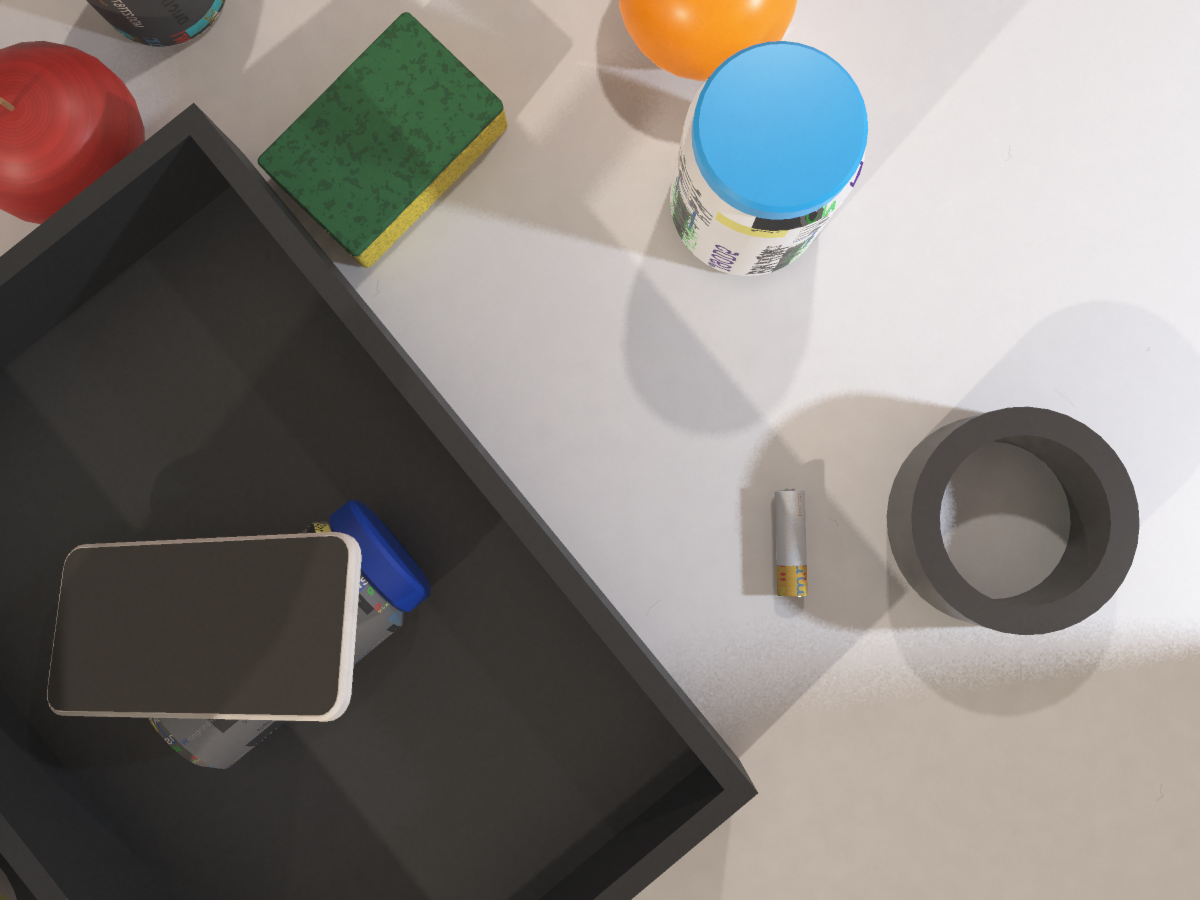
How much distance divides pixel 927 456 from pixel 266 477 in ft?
1.019

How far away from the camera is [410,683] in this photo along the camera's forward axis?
0.596 metres

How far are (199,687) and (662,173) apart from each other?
12.59 inches

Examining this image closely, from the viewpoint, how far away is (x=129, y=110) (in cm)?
56.8

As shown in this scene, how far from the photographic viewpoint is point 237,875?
592 mm

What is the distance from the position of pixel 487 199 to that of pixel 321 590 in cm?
21.7

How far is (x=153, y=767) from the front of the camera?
1.950 ft

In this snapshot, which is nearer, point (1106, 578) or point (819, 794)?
point (1106, 578)

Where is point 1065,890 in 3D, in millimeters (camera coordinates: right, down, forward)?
(221, 209, 594)

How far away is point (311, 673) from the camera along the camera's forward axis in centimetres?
49.8

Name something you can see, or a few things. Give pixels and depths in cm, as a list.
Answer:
- battery [791,543]: 58.9 cm

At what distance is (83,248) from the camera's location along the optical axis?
1.829ft

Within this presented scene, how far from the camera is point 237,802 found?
1.947 feet

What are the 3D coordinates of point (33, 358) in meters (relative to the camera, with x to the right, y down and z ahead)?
(-0.274, -0.044, 0.605)

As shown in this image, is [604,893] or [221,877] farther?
[221,877]

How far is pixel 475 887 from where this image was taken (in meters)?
0.591

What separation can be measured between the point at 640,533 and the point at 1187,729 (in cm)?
27.8

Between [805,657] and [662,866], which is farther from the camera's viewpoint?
[805,657]
